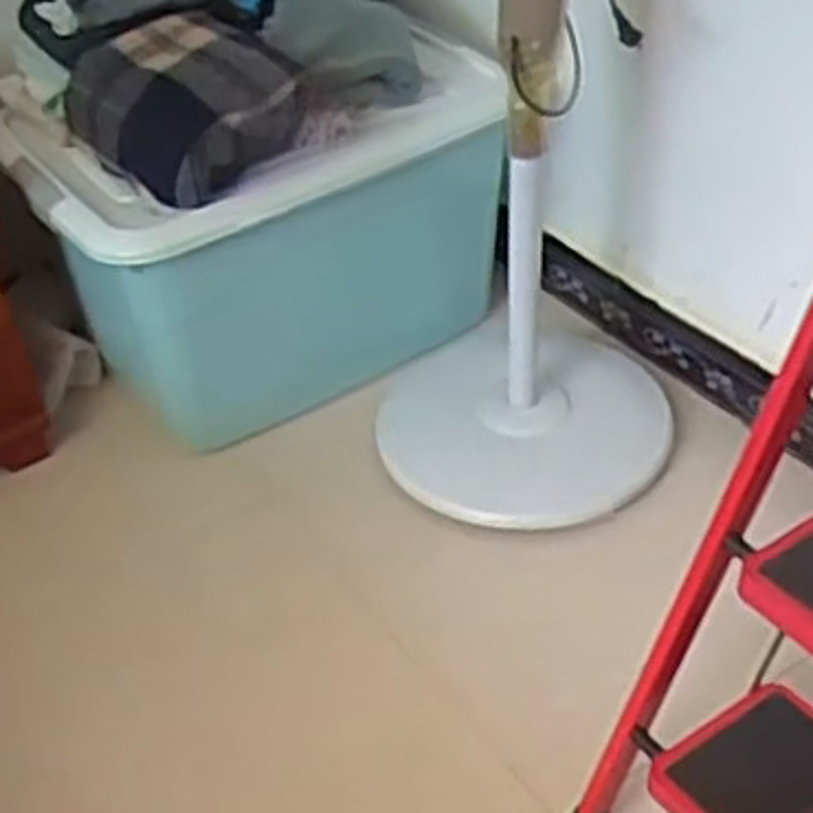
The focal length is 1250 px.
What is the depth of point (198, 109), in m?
1.466
